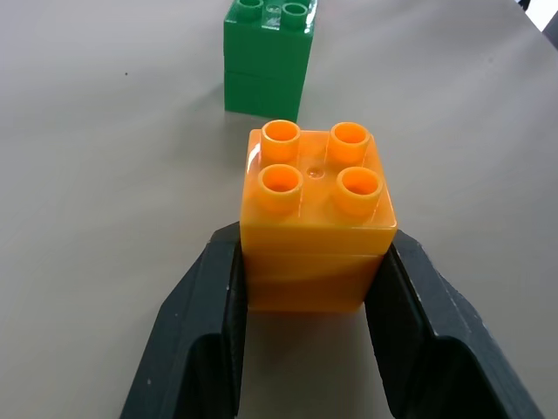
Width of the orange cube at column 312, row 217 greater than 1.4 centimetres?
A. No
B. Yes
B.
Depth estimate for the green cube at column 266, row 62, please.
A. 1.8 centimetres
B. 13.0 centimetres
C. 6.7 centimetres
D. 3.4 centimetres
B.
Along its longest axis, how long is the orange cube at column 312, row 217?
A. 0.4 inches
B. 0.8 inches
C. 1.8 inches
C.
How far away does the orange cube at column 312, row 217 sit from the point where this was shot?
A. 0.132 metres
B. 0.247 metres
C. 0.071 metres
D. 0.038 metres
C.
